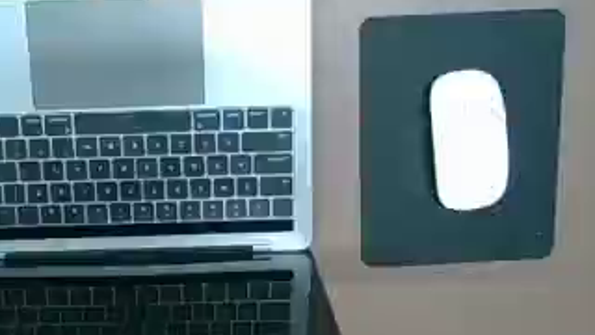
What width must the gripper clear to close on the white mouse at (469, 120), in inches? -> 2.2
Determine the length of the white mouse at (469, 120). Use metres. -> 0.111
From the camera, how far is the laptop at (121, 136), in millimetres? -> 580
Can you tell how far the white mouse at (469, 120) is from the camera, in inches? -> 21.9
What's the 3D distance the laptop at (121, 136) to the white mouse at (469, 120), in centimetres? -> 27.4
